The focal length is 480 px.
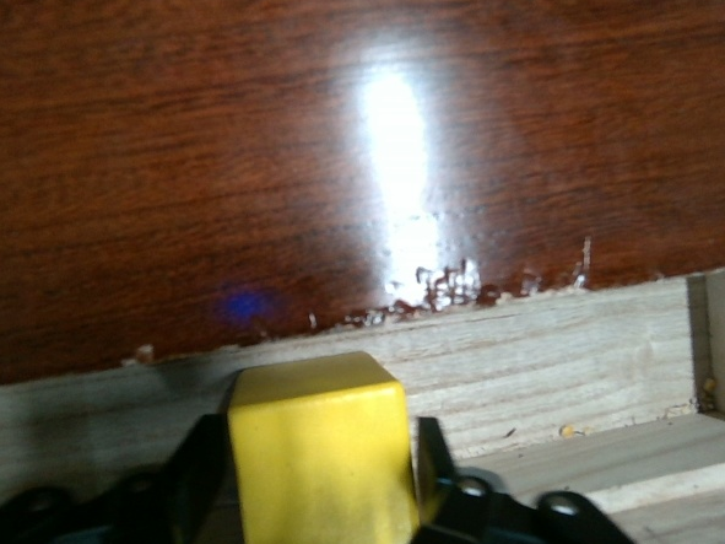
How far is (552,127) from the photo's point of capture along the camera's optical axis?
0.332ft

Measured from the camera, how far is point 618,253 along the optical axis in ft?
0.340

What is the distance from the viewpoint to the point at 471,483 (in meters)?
0.114

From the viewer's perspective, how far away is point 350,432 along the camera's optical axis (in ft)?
0.438

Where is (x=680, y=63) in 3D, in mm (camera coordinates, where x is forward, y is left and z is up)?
(107, -72, 47)

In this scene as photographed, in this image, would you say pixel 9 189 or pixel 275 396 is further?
pixel 275 396

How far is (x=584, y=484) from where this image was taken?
166 mm

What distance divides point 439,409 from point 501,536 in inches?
3.34

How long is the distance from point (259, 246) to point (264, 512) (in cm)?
8.1

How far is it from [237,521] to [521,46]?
17.0cm

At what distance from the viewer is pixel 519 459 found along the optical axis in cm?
18.5

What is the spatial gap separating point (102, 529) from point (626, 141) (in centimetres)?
14.3

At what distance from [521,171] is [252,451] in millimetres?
98

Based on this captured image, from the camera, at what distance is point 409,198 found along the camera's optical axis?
95mm

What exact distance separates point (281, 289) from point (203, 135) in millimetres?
32

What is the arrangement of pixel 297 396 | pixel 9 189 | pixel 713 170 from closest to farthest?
pixel 9 189, pixel 713 170, pixel 297 396

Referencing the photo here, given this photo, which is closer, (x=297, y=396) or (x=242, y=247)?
(x=242, y=247)

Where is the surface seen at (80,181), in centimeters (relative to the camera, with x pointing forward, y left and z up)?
(8.4, 5.1, 1.6)

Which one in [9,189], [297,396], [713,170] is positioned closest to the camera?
[9,189]

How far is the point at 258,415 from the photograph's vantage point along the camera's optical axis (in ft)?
0.422

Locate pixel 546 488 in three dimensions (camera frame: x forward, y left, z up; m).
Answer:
(0.166, -0.064, -0.075)

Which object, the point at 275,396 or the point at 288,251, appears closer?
the point at 288,251

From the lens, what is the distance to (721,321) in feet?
0.660
